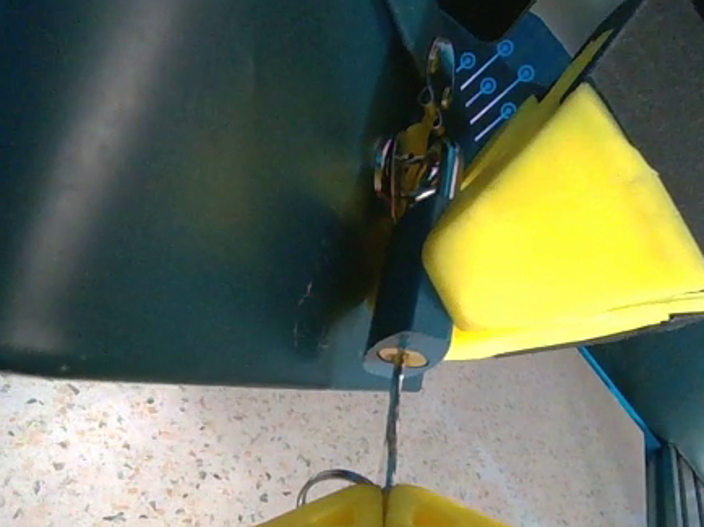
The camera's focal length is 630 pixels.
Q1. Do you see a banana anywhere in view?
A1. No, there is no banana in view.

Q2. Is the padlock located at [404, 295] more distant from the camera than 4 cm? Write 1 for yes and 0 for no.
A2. 1

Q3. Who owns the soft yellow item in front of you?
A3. I can't tell from the photo who owns the yellow item.

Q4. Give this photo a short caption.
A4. Key inserted in a dark padlock

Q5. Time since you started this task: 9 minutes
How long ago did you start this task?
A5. 9 minutes ago

